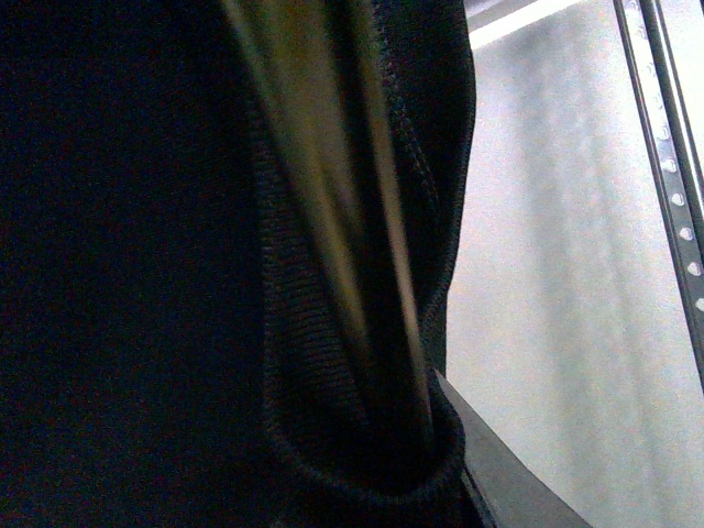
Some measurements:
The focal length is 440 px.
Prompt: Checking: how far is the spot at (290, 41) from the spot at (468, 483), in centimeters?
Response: 7.2 cm

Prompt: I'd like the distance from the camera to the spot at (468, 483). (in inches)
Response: 2.5 in

